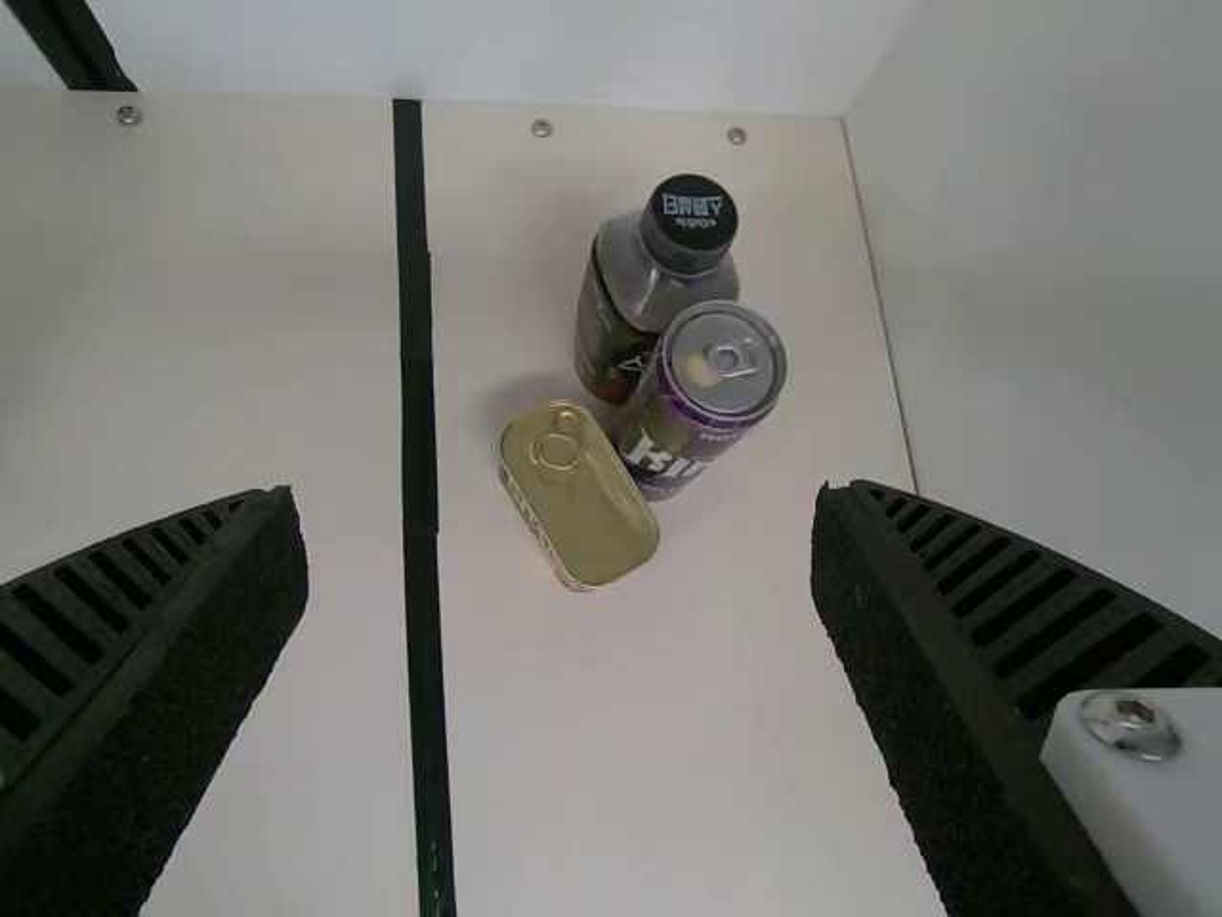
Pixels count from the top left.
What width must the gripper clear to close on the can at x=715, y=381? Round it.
2 inches.
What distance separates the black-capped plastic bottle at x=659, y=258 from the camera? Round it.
13 inches.
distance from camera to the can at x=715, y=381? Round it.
12 inches.
